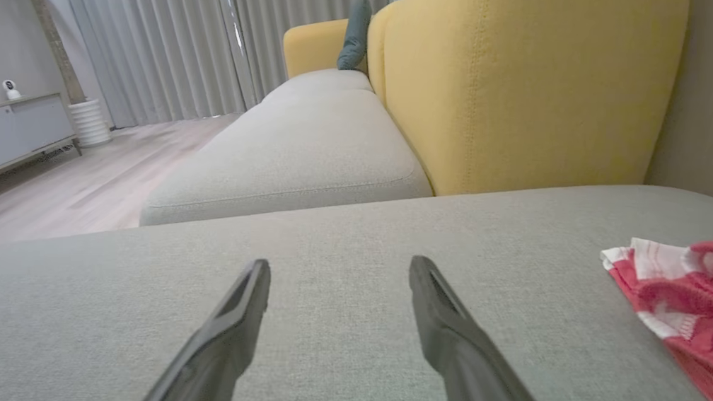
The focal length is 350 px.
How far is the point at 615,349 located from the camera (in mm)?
201

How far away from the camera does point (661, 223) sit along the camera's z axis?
332mm

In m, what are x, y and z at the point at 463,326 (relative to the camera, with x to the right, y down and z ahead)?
(0.024, 0.029, 0.078)

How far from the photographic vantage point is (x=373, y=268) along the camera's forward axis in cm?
28.6

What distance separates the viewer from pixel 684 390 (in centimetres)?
17.5

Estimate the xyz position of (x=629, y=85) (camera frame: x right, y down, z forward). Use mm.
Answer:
(365, -152, 496)

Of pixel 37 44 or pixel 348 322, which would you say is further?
pixel 37 44

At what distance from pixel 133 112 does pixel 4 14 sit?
1290mm

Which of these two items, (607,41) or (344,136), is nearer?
(607,41)

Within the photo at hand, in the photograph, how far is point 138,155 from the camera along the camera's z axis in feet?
8.126

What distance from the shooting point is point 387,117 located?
105.0cm

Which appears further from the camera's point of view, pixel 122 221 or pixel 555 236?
pixel 122 221

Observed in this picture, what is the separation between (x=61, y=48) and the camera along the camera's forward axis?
285.9 cm

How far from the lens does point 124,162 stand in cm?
232.7

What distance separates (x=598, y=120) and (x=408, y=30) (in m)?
0.547

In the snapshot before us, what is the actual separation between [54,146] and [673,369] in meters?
3.359

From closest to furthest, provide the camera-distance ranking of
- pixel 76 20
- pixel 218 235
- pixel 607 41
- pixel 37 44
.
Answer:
1. pixel 218 235
2. pixel 607 41
3. pixel 37 44
4. pixel 76 20

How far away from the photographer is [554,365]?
19.4cm

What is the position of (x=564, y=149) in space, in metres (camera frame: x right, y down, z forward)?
(0.298, -0.072, 0.525)

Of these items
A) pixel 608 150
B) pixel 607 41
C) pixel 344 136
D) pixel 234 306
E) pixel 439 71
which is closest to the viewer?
pixel 234 306

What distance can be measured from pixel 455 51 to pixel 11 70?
346.3 cm

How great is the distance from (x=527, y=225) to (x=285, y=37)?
2776 mm

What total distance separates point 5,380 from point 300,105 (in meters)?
1.106
